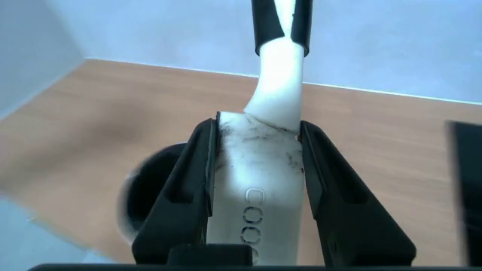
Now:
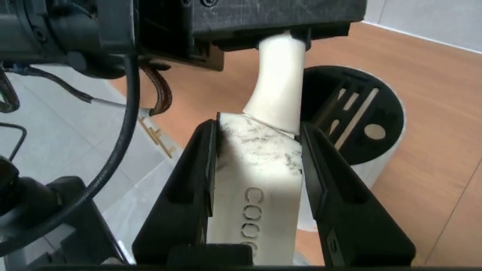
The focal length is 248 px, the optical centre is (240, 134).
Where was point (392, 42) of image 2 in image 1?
hidden
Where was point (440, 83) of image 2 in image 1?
[310, 119]
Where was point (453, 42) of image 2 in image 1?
[312, 84]
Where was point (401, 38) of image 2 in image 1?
hidden
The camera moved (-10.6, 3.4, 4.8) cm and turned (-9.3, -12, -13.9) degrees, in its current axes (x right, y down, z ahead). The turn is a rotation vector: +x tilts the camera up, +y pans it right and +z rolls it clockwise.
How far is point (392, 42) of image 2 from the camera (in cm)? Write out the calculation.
Same point in image 1: hidden, so can't triangulate
Depth ≈ 63.8 cm
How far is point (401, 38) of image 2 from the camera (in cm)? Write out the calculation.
Same point in image 1: hidden, so can't triangulate
Depth ≈ 63.8 cm
